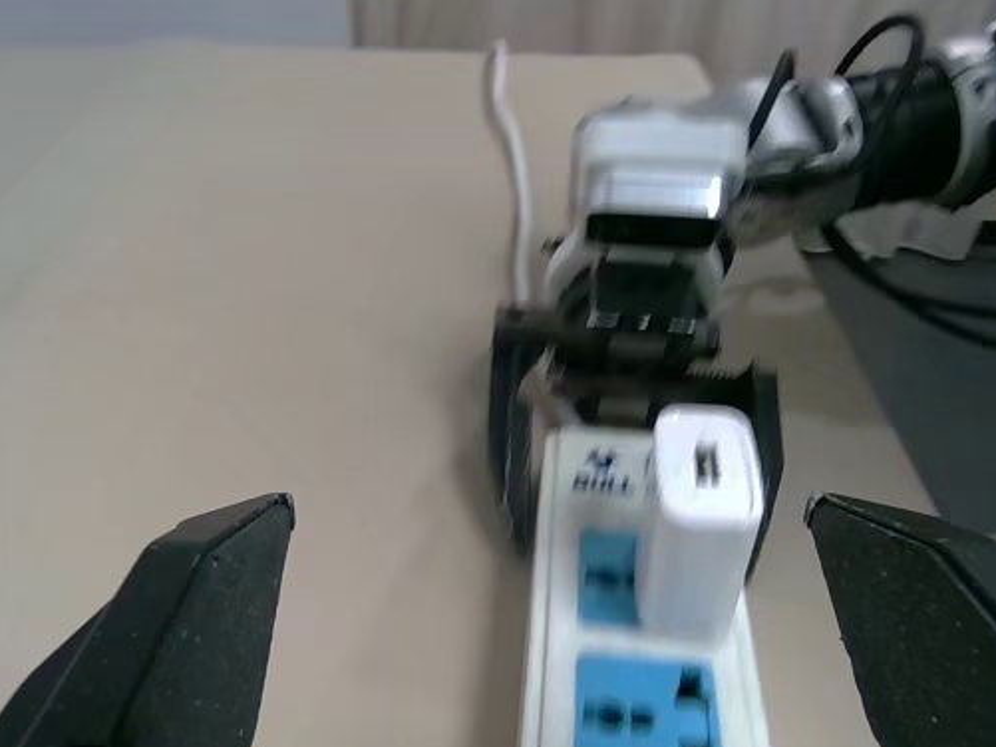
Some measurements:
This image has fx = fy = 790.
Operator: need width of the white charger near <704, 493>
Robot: I'd say 2.4 cm.
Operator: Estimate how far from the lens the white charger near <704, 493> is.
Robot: Depth: 17.4 cm.
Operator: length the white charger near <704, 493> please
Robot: My estimate is 5.7 cm.
